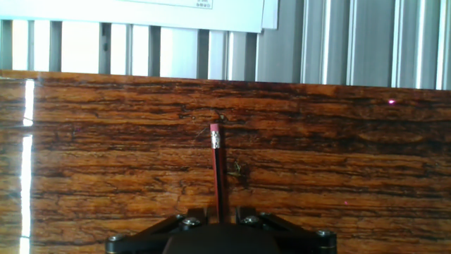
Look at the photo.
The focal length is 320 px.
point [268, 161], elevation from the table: 0.0 in.
